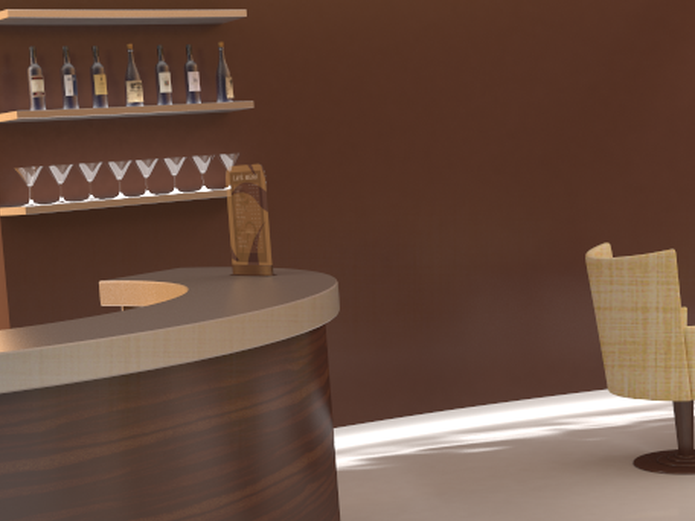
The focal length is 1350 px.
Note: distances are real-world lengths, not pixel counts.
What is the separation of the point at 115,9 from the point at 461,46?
197 cm

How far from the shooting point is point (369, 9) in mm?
7174

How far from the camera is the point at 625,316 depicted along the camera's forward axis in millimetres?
6024

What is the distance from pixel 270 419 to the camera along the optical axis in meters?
3.90

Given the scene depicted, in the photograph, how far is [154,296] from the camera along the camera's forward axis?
16.8 feet

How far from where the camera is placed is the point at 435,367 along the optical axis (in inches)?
292

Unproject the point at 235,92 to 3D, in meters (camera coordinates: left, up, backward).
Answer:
(0.57, 0.85, -6.83)

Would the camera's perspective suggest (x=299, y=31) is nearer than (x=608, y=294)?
No

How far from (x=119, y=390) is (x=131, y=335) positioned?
6.0 inches

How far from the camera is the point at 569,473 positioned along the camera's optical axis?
626 cm

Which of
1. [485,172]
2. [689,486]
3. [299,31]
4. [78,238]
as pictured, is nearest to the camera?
[689,486]

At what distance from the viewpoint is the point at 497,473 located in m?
6.35

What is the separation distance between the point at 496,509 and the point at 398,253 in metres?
1.95

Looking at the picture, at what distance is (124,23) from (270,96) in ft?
2.90

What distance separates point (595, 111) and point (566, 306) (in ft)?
3.63

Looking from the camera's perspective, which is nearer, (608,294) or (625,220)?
(608,294)

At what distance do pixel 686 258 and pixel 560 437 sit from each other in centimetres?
149

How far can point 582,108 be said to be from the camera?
7.63 m

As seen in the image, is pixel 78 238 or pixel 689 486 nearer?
pixel 689 486

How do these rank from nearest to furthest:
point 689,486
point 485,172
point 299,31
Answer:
1. point 689,486
2. point 299,31
3. point 485,172

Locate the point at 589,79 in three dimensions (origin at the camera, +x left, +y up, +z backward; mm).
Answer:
(-1349, 1012, -7636)

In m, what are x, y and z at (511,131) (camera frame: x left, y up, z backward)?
(-0.90, 0.71, -7.51)

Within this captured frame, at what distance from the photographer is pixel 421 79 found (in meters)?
7.31
